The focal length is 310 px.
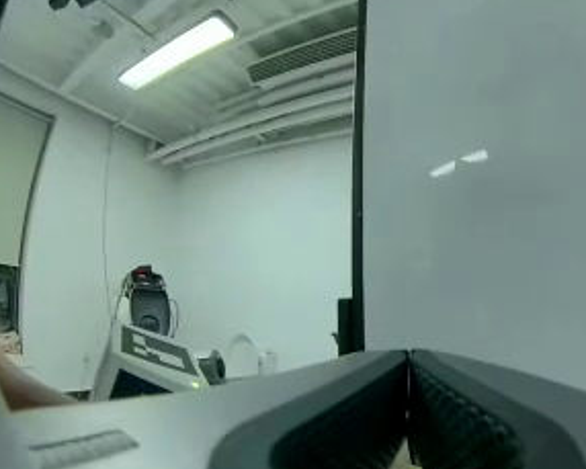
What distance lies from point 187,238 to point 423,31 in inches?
150.56

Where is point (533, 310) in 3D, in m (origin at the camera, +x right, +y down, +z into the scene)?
(0.218, 0.080, 0.229)

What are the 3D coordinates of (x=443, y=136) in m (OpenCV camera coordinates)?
(0.174, -0.118, 0.325)

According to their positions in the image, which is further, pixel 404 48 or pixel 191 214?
pixel 191 214

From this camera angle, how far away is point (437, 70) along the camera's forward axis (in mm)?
338

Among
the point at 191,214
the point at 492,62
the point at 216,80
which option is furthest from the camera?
the point at 191,214

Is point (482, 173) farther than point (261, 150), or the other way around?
point (261, 150)

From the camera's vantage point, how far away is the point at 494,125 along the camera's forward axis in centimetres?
27.1

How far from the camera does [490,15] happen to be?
277 millimetres

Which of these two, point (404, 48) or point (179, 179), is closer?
point (404, 48)

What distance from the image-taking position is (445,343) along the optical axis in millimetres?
301

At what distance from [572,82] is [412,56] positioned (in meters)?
0.232

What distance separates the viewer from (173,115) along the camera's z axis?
3.346 metres

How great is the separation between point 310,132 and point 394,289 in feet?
8.747

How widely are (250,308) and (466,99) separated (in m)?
3.107

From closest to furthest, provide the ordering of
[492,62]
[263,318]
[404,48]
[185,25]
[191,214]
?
[492,62] → [404,48] → [185,25] → [263,318] → [191,214]

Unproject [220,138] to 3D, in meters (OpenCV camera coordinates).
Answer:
(-0.749, -0.926, 3.112)

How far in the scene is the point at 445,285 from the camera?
30.8cm

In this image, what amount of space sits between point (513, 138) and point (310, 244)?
8.499 feet

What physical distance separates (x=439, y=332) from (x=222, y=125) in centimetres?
296.0

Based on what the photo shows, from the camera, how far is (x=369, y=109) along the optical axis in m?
0.428

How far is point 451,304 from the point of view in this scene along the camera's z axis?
0.301m

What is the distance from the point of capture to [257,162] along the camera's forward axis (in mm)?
3320
